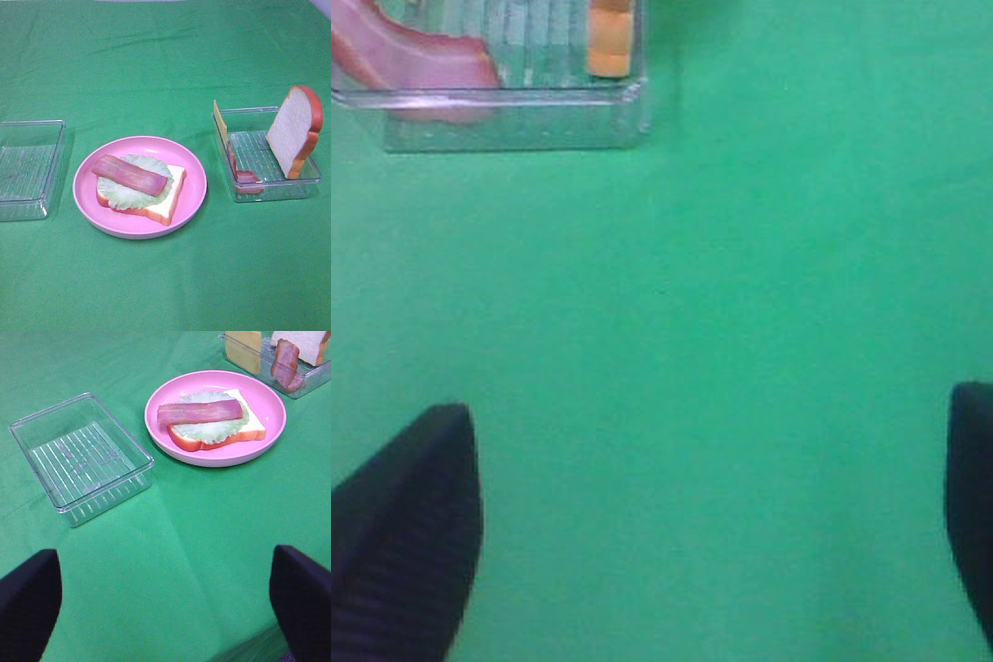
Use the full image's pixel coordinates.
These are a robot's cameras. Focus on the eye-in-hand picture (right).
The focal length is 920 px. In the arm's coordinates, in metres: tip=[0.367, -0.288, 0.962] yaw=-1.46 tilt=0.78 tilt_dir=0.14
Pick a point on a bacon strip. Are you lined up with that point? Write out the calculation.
Bacon strip: at (368, 31)
Where the gripper would land if it went straight down: (697, 568)
Offset right in the picture ≈ -0.142 m
Offset up in the picture ≈ 0.216 m
Picture right, in the arm's axes = (cos(yaw), sin(yaw)) = (cos(-1.46), sin(-1.46)) = (0.111, -0.994)
Picture up, in the arm's axes = (-sin(yaw), cos(yaw)) = (0.994, 0.111)
Move = offset right * picture right + offset up * picture up = -0.142 * (0.111, -0.994) + 0.216 * (0.994, 0.111) = (0.199, 0.165) m
Goal = tip + move = (0.367, -0.288) + (0.199, 0.165) = (0.566, -0.123) m
Distance to move = sqrt(0.199^2 + 0.165^2) = 0.259 m
Lined up (within 0.02 m)? 0.259 >= 0.02, so no
